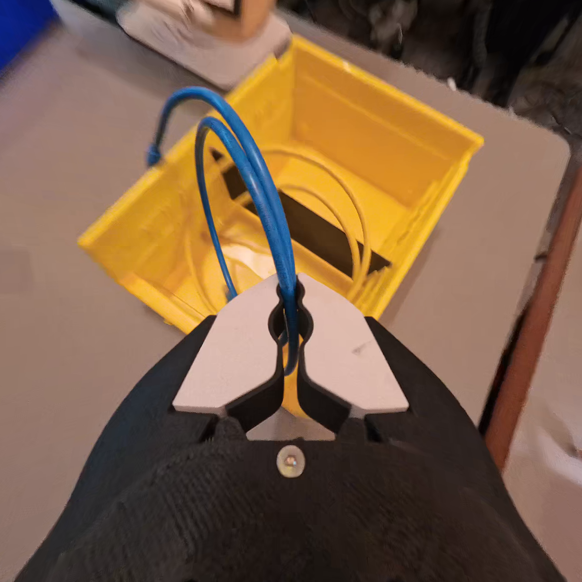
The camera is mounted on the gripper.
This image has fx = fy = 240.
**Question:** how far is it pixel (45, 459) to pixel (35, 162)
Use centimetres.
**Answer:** The distance separating pixel (45, 459) and pixel (35, 162) is roughly 34.5 centimeters.

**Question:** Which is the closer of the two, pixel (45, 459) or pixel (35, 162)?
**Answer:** Of pixel (45, 459) and pixel (35, 162), the one in front from the camera's view is pixel (45, 459).

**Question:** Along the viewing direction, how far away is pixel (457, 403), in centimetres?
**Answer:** In camera coordinates, pixel (457, 403) has a depth of 6.5 centimeters.

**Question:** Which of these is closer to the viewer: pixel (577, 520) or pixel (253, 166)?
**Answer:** Of pixel (253, 166) and pixel (577, 520), the one nearer the lens is pixel (253, 166).

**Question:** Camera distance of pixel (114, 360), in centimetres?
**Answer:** The camera depth at pixel (114, 360) is 25.6 centimeters.

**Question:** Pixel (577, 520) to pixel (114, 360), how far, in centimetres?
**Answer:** The actual distance between pixel (577, 520) and pixel (114, 360) is close to 47.6 centimeters.

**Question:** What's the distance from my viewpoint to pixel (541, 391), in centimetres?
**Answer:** The camera depth at pixel (541, 391) is 25.4 centimeters.

